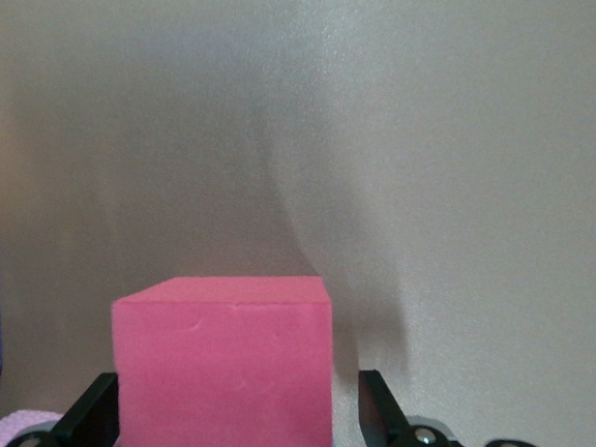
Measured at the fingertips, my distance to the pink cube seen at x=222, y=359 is 60 mm.
